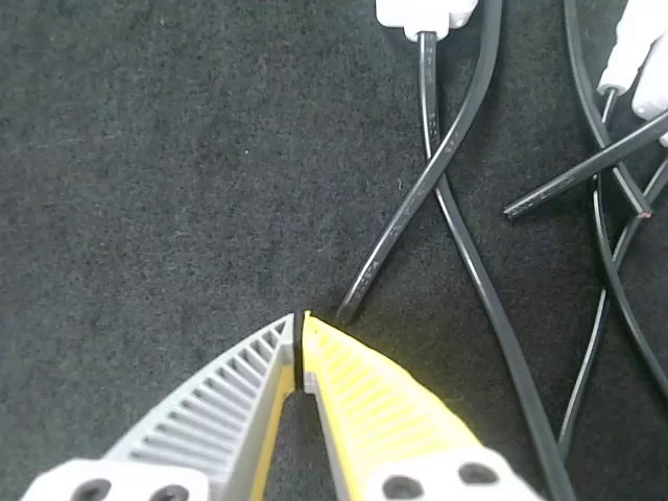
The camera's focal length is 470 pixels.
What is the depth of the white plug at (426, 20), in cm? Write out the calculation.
True size ≈ 2.5 cm
Opposite edges: (379, 20), (467, 20)
Apparent size = 467 − 379 = 88 px
Depth = focal length × true size ÷ apparent size = 470 × 2.5 ÷ 88 = 13.4 cm
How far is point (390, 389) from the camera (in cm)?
9.5
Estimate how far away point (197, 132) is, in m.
0.143
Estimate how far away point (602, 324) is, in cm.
13.4
